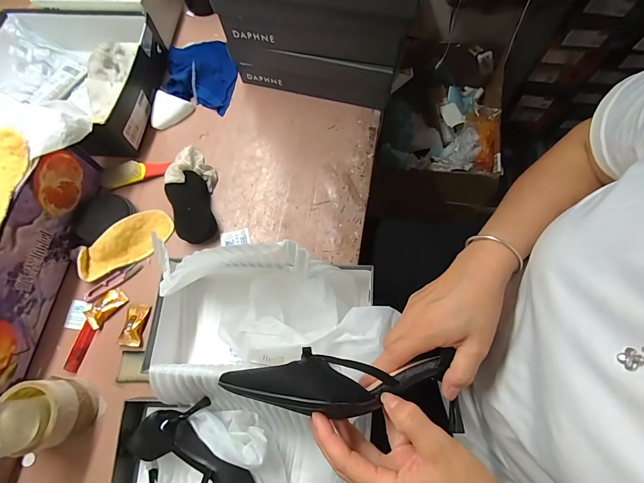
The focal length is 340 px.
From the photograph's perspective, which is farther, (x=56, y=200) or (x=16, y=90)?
(x=16, y=90)

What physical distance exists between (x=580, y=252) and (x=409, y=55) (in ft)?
3.279

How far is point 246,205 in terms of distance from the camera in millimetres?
603

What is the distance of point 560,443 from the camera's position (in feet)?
0.791

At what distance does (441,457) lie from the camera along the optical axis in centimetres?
24.1

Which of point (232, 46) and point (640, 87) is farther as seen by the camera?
point (232, 46)

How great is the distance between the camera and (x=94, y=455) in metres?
0.491

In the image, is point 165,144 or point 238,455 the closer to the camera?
point 238,455

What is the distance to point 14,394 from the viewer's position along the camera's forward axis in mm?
442

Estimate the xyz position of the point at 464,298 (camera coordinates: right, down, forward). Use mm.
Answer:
(126, 50, 301)

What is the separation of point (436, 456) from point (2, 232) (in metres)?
0.573

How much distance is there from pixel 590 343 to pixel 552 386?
0.152 feet

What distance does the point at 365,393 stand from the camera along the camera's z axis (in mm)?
283

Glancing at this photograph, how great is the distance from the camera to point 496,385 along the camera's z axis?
32.6 cm

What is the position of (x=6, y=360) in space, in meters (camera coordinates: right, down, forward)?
(-0.452, 0.170, 0.482)

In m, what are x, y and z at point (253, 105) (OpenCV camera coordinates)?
(-0.135, -0.267, 0.670)

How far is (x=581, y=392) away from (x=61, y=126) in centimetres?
65.8

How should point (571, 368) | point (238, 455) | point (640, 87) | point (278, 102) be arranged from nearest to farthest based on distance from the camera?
1. point (571, 368)
2. point (640, 87)
3. point (238, 455)
4. point (278, 102)

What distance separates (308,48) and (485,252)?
44.0cm

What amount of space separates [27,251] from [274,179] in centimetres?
38.5

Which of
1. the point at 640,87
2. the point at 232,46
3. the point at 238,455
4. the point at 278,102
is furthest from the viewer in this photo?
the point at 278,102

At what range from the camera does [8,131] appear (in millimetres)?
472

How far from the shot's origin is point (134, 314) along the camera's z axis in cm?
54.0
